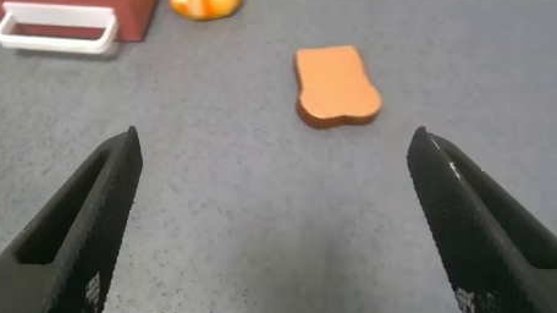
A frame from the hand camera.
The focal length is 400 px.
Under 800 mm from the camera, the handle at column 56, row 31? Yep
How far is it from the surface at column 43, row 44 over to the handle at column 56, row 31? 58 mm
What's the camera's distance to the surface at column 392, row 253? 397 mm
Can you estimate how far the surface at column 392, row 253 is from the surface at column 22, row 4? 533 mm
At what distance from the camera does the surface at column 43, row 44 appear? 468 mm
Please give distance of the surface at column 313, row 80 from the surface at column 487, row 100. 217 mm
The surface at column 197, row 130 to the surface at column 446, row 237, how far? 384 mm
Please identify which of the surface at column 446, row 237 and the surface at column 22, row 4 is nearest the camera. The surface at column 446, row 237
